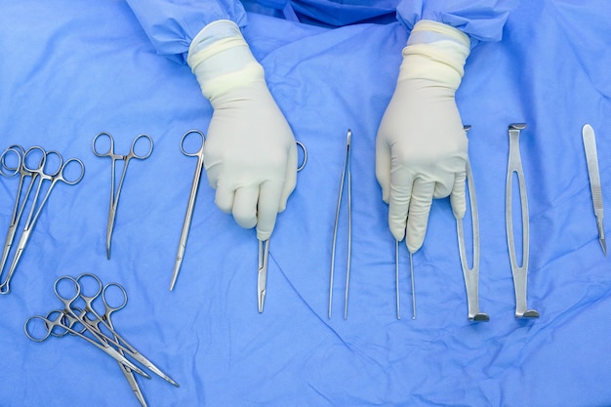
How long is the surgical instrument located at x=475, y=250 please? Report lengths in centimetres.
Answer:
21.2
Estimate the white latex glove located at x=423, y=132's real width, not how big it looks in the image. Report lengths in centimetres.
Answer:
9.6
Need the scissors located at x=266, y=253's length. Report lengths in centimetres.
Answer:
19.3
If I set the surgical scissors with finger rings located at x=113, y=174 beside the white latex glove located at x=423, y=132, which one is bigger?
Answer:
white latex glove
